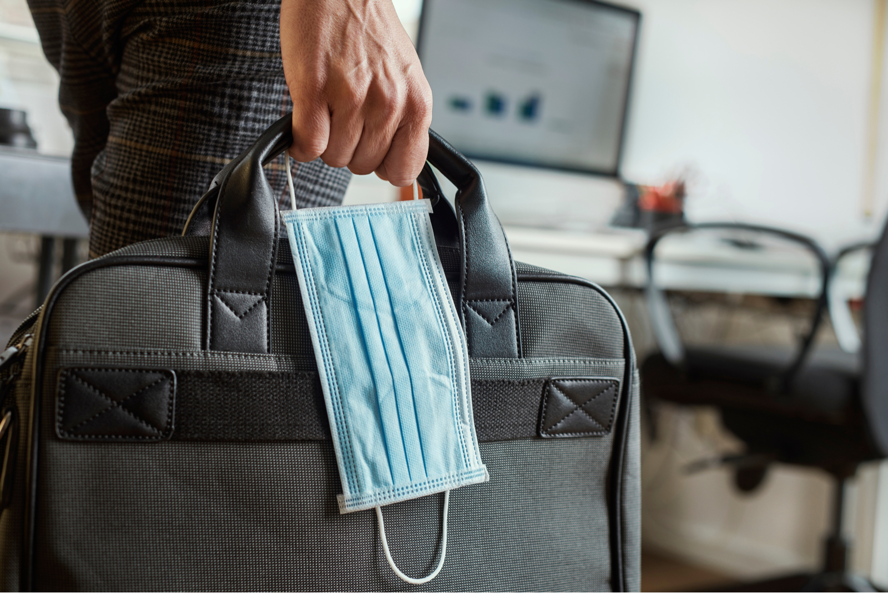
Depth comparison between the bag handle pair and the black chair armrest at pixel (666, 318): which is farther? black chair armrest
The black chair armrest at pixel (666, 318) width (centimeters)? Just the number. 26.1
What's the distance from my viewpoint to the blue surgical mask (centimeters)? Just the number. 54.4
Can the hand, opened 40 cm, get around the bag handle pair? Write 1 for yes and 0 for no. 1
